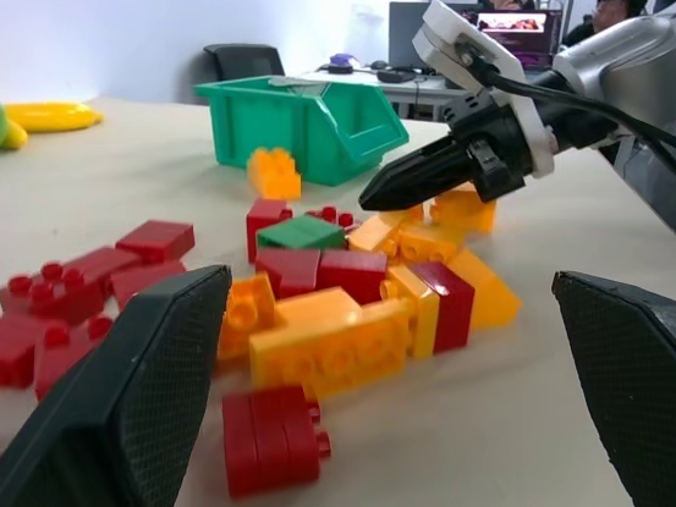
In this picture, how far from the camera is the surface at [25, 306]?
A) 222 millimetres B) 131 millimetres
A
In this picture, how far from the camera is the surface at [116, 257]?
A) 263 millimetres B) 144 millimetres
A
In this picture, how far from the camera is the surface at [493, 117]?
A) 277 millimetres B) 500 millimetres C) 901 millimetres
A
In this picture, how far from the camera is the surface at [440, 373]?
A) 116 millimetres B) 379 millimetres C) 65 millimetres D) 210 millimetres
D
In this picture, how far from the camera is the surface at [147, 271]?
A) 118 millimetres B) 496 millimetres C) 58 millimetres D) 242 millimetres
D
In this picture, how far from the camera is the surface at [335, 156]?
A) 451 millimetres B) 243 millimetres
A
